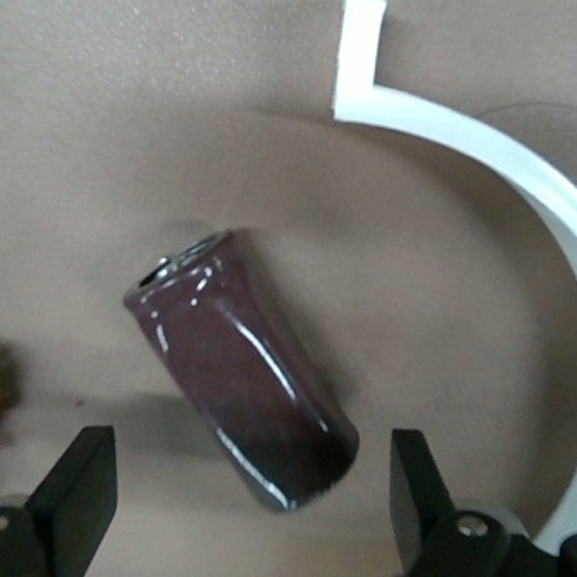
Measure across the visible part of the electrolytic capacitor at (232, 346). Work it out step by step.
Physical size ~ 6.3 cm
Endpoints: (173, 255), (326, 489)
Size in pixels = sqrt((326 - 173)**2 + (489 - 255)**2) = 280 px
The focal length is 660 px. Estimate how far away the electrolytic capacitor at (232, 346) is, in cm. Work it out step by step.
Depth = focal length * physical size / size in pixels = 660 * 6.3 / 280 = 14.8 cm
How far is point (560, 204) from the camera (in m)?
0.137
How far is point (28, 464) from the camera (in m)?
0.178
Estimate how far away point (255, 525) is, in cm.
18.1
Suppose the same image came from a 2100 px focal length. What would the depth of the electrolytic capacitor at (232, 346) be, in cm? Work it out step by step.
Depth = focal length * physical size / size in pixels = 2100 * 6.3 / 280 = 47.2 cm
